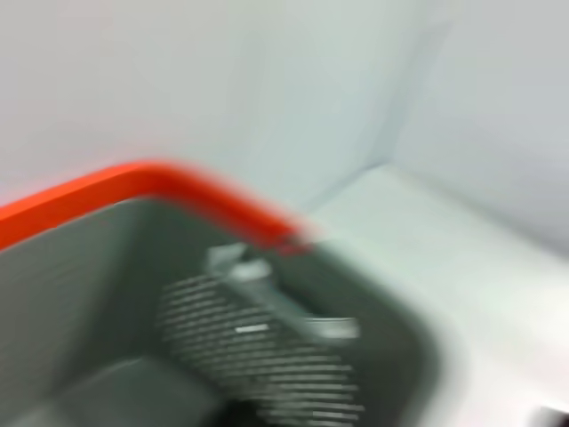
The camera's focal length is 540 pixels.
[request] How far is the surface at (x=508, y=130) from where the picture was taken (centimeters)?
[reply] 70.6 cm
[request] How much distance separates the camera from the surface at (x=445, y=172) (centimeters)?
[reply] 77.5 cm
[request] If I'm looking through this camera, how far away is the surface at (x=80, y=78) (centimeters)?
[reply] 29.9 cm
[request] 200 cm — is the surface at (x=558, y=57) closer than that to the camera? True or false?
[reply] True
